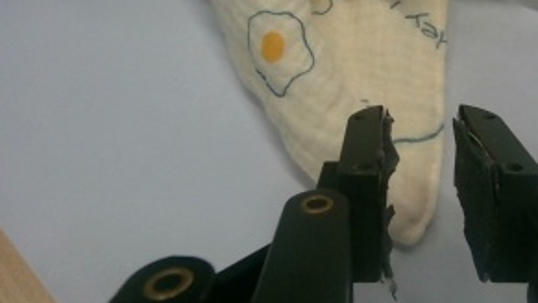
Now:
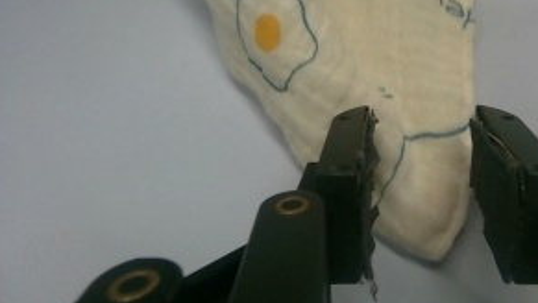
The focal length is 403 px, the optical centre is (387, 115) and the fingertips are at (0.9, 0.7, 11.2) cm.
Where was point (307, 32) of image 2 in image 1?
[306, 48]
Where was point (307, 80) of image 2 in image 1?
[304, 86]
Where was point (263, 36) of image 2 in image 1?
[268, 49]
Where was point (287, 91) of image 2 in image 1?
[285, 96]
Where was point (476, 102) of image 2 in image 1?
[450, 108]
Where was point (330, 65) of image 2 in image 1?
[323, 76]
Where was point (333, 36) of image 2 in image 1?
[326, 54]
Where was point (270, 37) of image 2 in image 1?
[275, 51]
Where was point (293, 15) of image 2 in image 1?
[294, 34]
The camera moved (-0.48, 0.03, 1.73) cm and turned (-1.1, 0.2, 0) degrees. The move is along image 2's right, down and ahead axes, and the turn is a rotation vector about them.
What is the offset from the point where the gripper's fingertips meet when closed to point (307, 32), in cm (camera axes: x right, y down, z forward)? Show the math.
In image 1: (306, 48)
Lens distortion: small
Without the rotation = (306, 48) rotated by (1.1, -0.2, 0) degrees = (304, 40)
Parallax in y = 40 − 32 = 8 px, too small to triangulate
Estimated depth ≈ 10.7 cm
Right of the camera = (x − centre x) × depth / focal length = (307 − 387) × 10.7 / 403 = -2.1 cm
Down from the camera = (y − centre y) × depth / focal length = (32 − 115) × 10.7 / 403 = -2.2 cm
From the fingertips = (right, down, depth) − fingertips = (-2.1, -2.2, 10.7) − (0.9, 0.7, 11.2) = (-3.0, -2.9, -0.5) cm
If I closed now, would that point be between the fingertips? no
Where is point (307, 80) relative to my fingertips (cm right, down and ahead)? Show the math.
In image 1: (304, 86)
Lens distortion: small
Without the rotation = (304, 86) rotated by (1.1, -0.2, 0) degrees = (302, 78)
Parallax in x = 302 − 307 = -5 px, too small to triangulate
Estimated depth ≈ 10.7 cm
Right of the camera = (x − centre x) × depth / focal length = (307 − 387) × 10.7 / 403 = -2.1 cm
Down from the camera = (y − centre y) × depth / focal length = (80 − 115) × 10.7 / 403 = -0.9 cm
From the fingertips = (right, down, depth) − fingertips = (-2.1, -0.9, 10.7) − (0.9, 0.7, 11.2) = (-3.0, -1.6, -0.5) cm
If I closed now, would that point be between the fingertips? maybe
